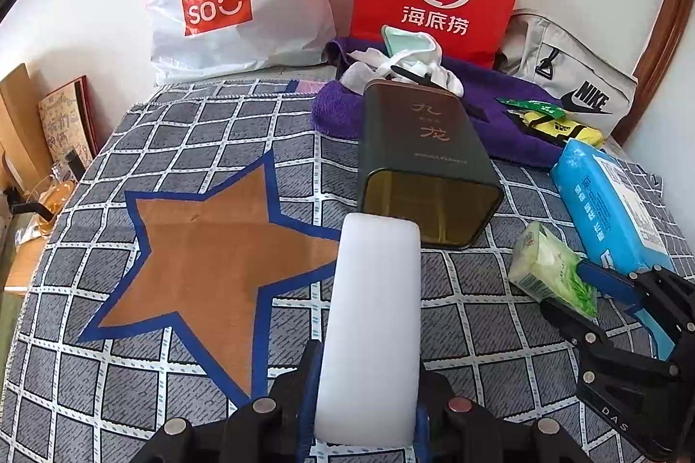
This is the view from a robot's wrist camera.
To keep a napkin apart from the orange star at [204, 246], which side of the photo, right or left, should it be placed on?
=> right
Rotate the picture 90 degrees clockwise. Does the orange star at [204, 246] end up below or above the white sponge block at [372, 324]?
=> above
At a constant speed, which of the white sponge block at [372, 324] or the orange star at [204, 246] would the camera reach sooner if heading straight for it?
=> the white sponge block
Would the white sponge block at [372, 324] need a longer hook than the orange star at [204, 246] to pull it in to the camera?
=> no
